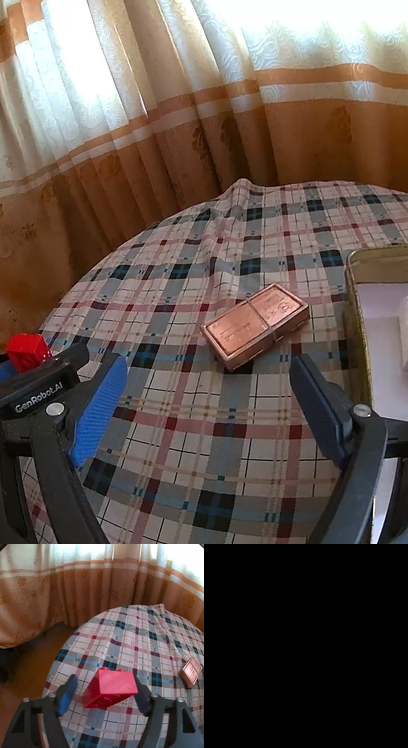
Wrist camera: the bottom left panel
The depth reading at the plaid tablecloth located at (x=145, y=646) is 174mm.
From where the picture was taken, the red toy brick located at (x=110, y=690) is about 58mm away.
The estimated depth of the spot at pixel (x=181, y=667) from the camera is 141mm.
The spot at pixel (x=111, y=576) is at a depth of 452mm.
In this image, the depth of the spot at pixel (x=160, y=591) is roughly 352mm.
